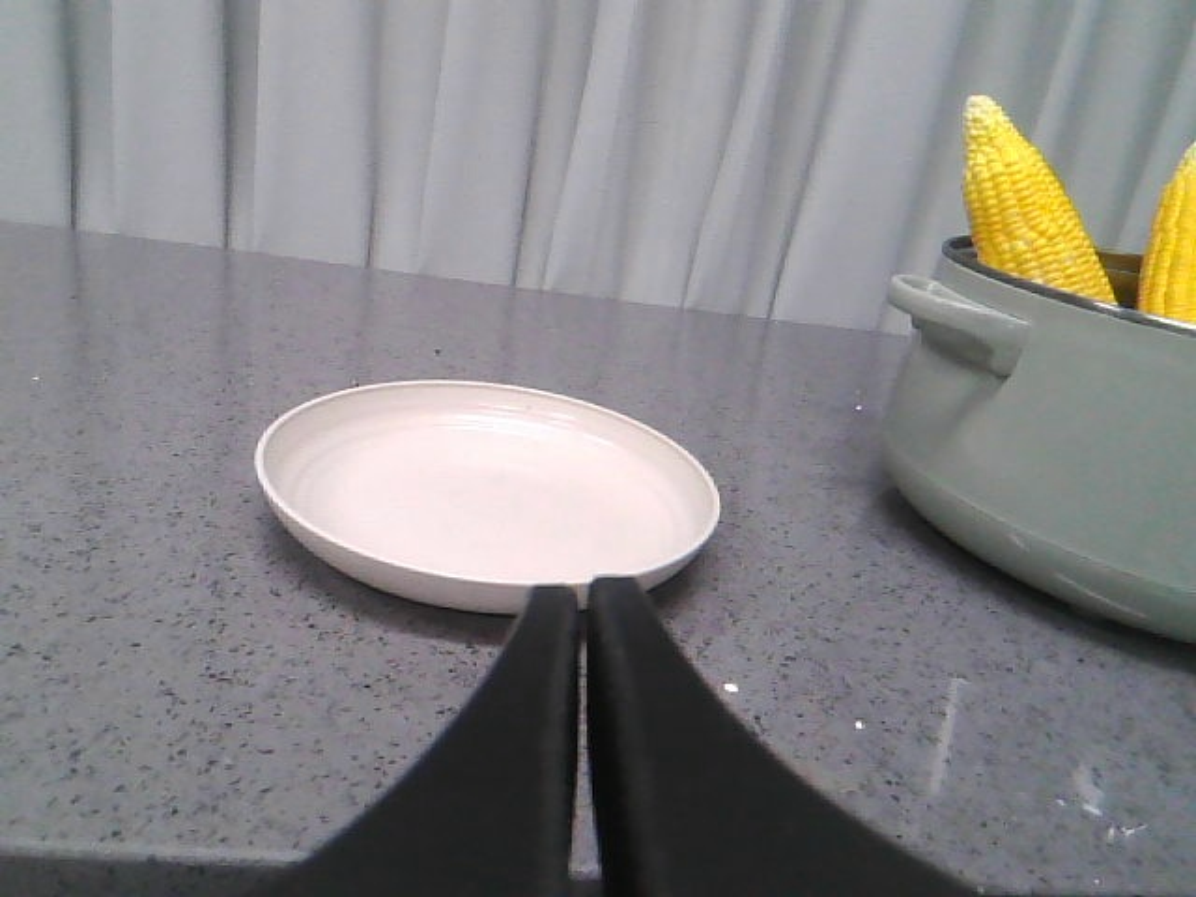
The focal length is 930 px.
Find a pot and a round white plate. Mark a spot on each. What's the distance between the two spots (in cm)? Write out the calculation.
Pot: at (1039, 419), depth ≈ 38.8 cm
Round white plate: at (451, 494), depth ≈ 41.8 cm
Offset across the image ≈ 25.1 cm
Depth offset = 41.8 - 38.8 = 3.0 cm
Total distance = sqrt(offset across the image^2 + depth offset^2) = sqrt(25.1^2 + 3.0^2) = 25.3 cm
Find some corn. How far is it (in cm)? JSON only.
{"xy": [1028, 228], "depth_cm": 42.4}
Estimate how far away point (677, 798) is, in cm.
7.1
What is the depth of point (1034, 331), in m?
0.388
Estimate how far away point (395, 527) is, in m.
0.382
